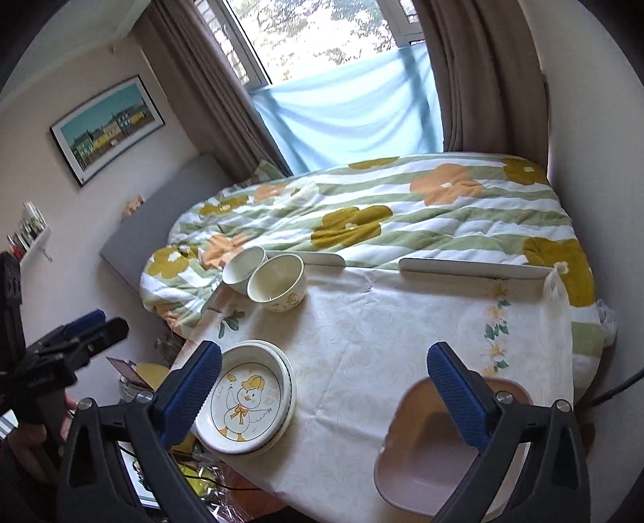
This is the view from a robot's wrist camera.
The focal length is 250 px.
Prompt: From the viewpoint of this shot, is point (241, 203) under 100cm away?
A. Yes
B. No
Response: B.

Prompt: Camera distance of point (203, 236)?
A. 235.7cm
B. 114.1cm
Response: B.

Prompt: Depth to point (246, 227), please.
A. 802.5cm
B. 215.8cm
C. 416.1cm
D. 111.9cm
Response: D.

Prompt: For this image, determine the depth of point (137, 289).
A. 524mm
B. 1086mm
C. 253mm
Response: B.

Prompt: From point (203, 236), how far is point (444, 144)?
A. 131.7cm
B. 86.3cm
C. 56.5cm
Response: A.

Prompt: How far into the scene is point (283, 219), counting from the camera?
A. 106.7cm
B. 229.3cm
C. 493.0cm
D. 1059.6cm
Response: A.

